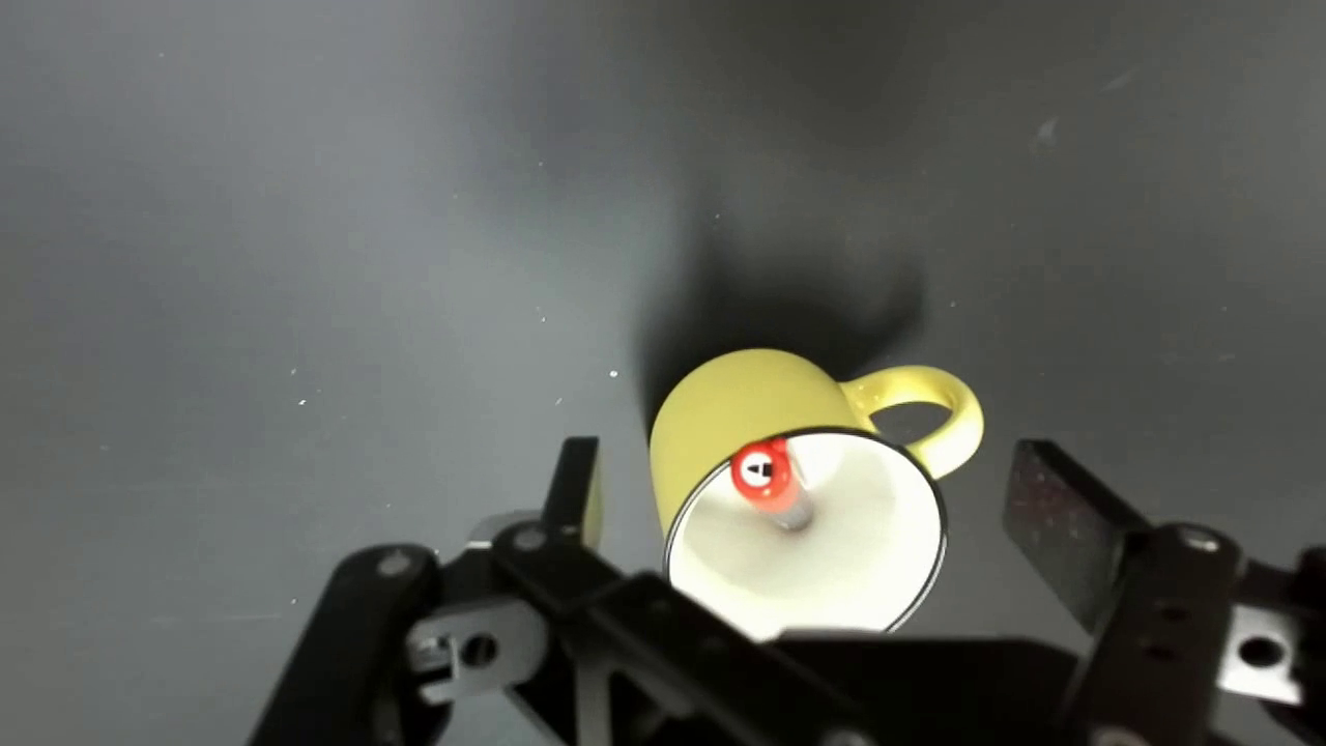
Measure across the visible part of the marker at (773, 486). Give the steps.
Physical size ≈ 1.6 cm
Edges: (746, 498), (798, 477)
Size in pixels = √((798 - 746)² + (498 - 477)²) = 56 px
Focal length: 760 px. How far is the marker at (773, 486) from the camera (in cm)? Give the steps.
Distance from the camera = focal length · physical size / size in pixels = 760 · 1.6 / 56 = 21.7 cm
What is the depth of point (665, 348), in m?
0.31
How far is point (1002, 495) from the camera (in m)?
0.36
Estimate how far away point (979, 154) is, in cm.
29.7
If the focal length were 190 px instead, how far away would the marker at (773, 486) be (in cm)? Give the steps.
Distance from the camera = focal length · physical size / size in pixels = 190 · 1.6 / 56 = 5.4 cm
